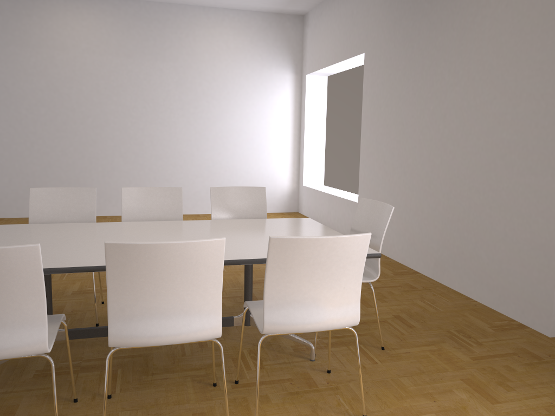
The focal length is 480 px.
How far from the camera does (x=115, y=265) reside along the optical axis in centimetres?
190

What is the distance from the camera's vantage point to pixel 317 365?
2.86 metres

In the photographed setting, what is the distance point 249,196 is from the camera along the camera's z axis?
13.4 feet

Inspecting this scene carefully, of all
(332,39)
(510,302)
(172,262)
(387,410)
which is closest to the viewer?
(172,262)

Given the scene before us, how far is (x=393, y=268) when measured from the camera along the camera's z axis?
510cm

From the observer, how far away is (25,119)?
7.49 meters

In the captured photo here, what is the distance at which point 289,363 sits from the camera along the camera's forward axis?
9.45 ft

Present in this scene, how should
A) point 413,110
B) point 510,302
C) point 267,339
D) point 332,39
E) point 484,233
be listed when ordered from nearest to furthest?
point 267,339 < point 510,302 < point 484,233 < point 413,110 < point 332,39

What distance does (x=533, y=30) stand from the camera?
3.48m

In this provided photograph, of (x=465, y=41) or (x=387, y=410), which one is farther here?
(x=465, y=41)

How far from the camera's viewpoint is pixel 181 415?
2.32m

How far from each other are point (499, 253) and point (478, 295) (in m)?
0.47

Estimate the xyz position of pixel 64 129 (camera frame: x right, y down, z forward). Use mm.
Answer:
(-3390, -1096, 7657)

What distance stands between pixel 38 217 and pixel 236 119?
5104 millimetres

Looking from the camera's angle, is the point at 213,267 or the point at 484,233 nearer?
the point at 213,267

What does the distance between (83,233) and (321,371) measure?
168 cm

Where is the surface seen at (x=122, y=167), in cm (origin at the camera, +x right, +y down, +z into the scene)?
(-256, -50, 797)

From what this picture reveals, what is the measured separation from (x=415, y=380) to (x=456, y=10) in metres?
3.27

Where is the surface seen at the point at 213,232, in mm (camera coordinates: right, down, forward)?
(-416, 224, 3143)

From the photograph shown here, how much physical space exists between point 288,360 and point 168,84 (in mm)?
6127

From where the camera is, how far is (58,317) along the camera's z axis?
227cm

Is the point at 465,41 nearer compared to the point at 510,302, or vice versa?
the point at 510,302

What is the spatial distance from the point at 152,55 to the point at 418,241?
5.33 meters
